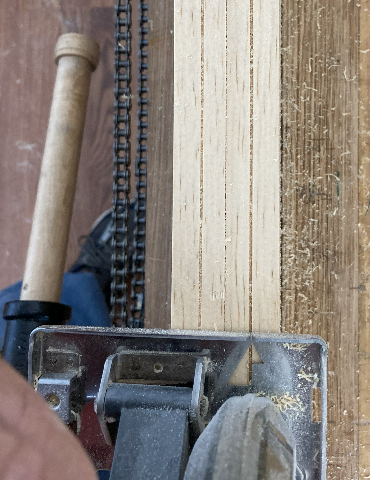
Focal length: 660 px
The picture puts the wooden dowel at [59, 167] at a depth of 15.8 inches.
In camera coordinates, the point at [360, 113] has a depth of 14.2 inches.
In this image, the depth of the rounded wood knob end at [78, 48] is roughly 16.5 inches.
